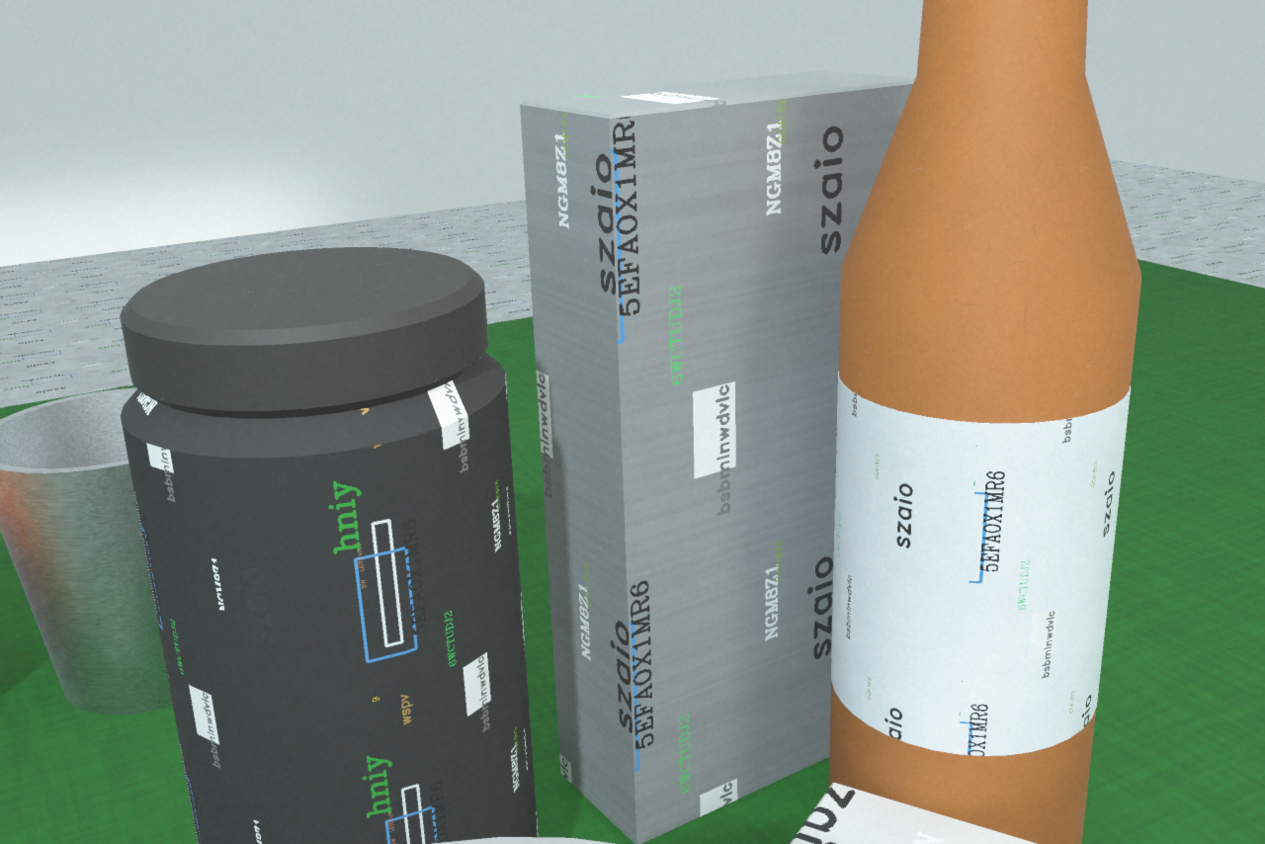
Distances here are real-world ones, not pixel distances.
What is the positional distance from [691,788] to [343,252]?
0.154 metres

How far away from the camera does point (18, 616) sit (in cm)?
43.1

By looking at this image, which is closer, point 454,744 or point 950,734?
point 454,744

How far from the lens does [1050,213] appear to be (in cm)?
23.9

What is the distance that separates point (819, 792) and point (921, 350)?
134mm

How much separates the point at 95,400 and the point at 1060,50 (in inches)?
11.65

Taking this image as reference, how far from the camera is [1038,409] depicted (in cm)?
24.6

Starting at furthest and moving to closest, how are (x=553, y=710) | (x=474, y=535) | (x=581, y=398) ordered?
(x=553, y=710) → (x=581, y=398) → (x=474, y=535)

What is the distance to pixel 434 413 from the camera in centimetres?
21.8

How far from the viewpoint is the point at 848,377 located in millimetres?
269

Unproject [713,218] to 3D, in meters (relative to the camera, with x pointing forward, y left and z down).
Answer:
(0.271, -0.017, -0.043)

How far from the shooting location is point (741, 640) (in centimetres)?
31.0

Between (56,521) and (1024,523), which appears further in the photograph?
(56,521)

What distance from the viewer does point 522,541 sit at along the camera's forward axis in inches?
18.63

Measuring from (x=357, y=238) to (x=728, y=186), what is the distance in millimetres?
4379

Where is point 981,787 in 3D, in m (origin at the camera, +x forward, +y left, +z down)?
(0.276, -0.075, 0.078)

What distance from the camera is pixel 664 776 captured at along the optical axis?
30.8 cm
